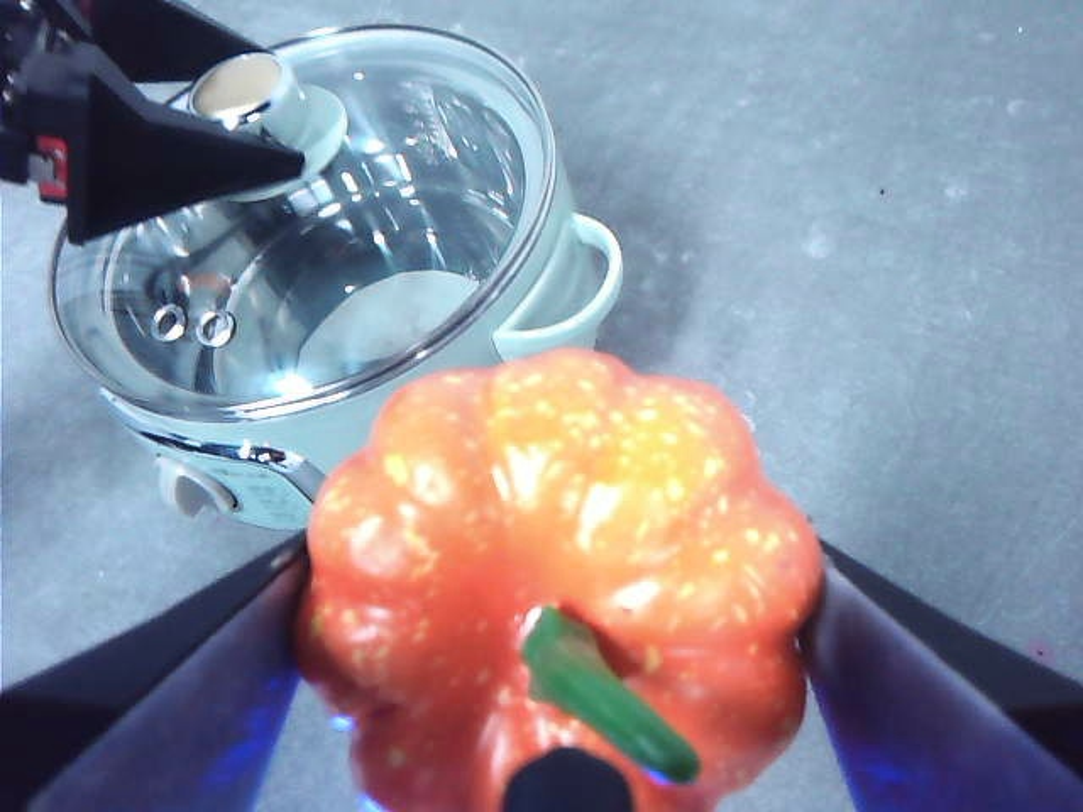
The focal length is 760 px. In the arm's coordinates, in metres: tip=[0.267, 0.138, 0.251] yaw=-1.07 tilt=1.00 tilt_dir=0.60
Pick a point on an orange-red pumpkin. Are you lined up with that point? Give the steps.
Orange-red pumpkin: pixel (567, 560)
Spot straight below the gripper: (554, 550)
Offset right in the picture ≈ 0.007 m
Offset up in the picture ≈ -0.017 m
Picture right, in the arm's axes = (cos(yaw), sin(yaw)) = (cos(-1.07), sin(-1.07)) = (0.480, -0.877)
Picture up, in the arm's axes = (-sin(yaw), cos(yaw)) = (0.877, 0.480)
Move = offset right * picture right + offset up * picture up = 0.007 * (0.480, -0.877) + (-0.017) * (0.877, 0.480) = (-0.012, -0.014) m
Target = tip + move = (0.267, 0.138) + (-0.012, -0.014) = (0.255, 0.124) m
Length of the move = sqrt((-0.012)^2 + (-0.014)^2) = 0.018 m
Lined up (within 0.02 m)? 0.018 < 0.02, so yes
